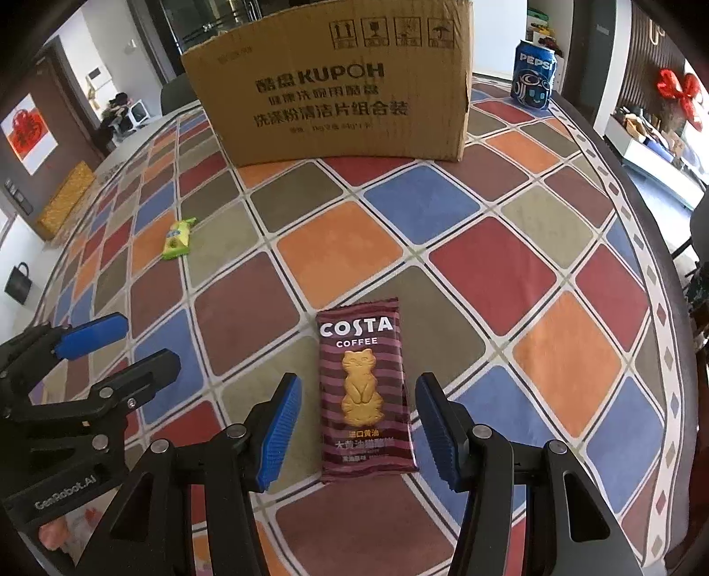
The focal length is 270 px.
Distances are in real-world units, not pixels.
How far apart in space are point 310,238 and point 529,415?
17.5cm

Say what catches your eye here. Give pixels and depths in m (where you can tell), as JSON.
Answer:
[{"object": "box", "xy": [337, 84], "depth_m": 0.154}, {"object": "brown Costa Coffee snack packet", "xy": [364, 390], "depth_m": 0.125}, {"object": "blue Pepsi can", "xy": [533, 73]}]

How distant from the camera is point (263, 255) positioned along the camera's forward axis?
0.602ft

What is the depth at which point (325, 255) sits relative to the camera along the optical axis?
176mm

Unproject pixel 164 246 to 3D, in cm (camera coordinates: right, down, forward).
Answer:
(-17.5, -5.4, 19.8)

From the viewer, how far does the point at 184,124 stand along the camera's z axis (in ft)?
1.39

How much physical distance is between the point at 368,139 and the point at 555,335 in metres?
0.20

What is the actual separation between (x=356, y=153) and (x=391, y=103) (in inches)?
2.51

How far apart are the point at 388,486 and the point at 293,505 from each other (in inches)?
1.93

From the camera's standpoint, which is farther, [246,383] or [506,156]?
[506,156]

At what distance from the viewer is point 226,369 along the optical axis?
149mm

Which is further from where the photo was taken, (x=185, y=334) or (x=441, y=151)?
(x=441, y=151)

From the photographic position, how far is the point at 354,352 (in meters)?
0.14

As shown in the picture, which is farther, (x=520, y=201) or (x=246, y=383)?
(x=520, y=201)

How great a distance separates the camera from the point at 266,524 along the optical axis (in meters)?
0.10

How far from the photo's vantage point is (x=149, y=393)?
9.2 cm

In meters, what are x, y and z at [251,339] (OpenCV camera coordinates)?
(-0.065, 0.020, 0.156)

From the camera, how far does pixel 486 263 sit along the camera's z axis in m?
0.16
